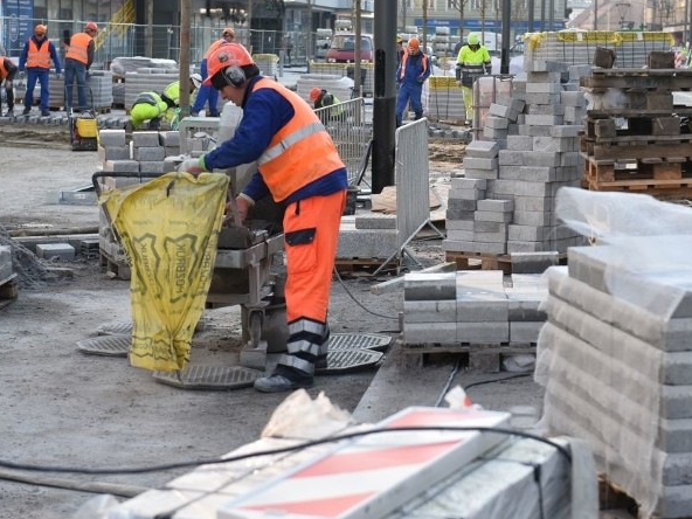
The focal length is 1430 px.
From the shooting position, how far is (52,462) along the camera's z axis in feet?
22.9

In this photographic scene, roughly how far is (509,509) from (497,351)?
4.35 m

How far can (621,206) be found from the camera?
18.3 ft

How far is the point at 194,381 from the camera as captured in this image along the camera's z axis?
28.1ft

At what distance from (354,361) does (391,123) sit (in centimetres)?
635

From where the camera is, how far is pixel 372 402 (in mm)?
7804

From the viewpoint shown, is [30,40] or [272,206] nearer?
[272,206]

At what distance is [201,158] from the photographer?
831 centimetres

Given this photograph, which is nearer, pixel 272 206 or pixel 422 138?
pixel 272 206

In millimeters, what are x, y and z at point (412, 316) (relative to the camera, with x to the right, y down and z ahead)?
(384, 330, 8337)

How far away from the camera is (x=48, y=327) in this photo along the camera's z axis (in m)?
10.4

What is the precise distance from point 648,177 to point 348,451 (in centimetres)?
798

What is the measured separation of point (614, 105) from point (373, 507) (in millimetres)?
8271

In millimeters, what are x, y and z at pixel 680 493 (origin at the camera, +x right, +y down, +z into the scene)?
(1180, 826, 5047)

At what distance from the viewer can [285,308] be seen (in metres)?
9.17

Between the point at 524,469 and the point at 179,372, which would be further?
the point at 179,372

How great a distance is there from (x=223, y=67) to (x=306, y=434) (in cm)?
411

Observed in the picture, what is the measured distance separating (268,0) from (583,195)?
6303 cm

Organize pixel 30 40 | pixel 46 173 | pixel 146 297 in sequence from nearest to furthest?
pixel 146 297 < pixel 46 173 < pixel 30 40

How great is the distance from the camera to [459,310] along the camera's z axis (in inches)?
327

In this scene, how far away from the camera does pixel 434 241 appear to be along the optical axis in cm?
1418

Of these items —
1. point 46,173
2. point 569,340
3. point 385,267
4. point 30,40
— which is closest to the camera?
point 569,340

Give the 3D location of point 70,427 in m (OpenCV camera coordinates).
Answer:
(-1.48, 0.90, 7.66)
